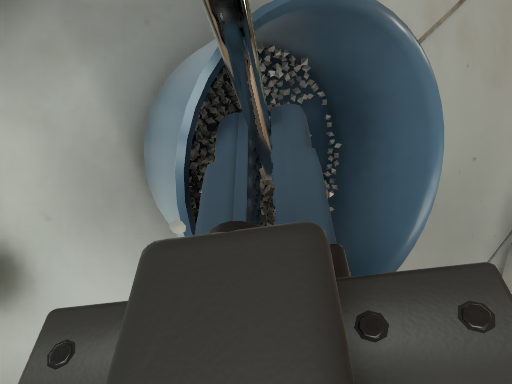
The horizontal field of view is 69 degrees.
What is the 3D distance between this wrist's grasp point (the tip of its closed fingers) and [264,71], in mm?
59

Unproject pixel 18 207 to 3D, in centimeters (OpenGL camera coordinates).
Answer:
(-8.9, -0.6, -14.1)

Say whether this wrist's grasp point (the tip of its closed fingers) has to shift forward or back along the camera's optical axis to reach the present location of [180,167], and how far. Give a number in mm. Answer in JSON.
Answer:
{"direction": "back", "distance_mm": 25}

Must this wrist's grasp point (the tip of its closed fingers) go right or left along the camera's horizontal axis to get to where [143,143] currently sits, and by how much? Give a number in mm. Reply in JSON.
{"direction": "left", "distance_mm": 50}

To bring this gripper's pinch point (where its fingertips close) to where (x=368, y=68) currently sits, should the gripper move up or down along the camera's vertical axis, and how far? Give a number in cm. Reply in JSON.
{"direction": "up", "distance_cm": 3.1}

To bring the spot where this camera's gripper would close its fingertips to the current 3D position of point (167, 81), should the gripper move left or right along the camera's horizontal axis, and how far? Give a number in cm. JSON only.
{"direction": "left", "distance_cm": 3.8}

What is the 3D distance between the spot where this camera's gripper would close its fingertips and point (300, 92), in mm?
69

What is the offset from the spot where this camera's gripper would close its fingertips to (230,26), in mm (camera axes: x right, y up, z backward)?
(-9, 17, 42)

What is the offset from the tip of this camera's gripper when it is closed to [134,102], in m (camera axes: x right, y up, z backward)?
(-0.053, 0.016, -0.028)

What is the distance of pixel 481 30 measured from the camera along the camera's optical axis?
0.824 feet

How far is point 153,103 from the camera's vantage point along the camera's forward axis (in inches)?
6.20

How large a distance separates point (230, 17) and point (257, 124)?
0.110ft

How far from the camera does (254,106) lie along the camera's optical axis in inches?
4.09

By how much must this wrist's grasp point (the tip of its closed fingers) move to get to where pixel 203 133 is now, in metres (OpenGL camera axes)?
(-0.026, 0.005, -0.036)

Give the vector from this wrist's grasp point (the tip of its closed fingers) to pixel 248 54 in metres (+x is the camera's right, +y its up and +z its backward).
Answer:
(-0.005, 0.013, 0.036)

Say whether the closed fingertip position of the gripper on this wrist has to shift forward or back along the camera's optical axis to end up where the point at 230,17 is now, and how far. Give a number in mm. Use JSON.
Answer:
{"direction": "back", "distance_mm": 43}

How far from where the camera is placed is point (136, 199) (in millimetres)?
162

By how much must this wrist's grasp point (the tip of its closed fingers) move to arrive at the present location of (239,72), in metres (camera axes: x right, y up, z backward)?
(-0.007, 0.010, 0.032)
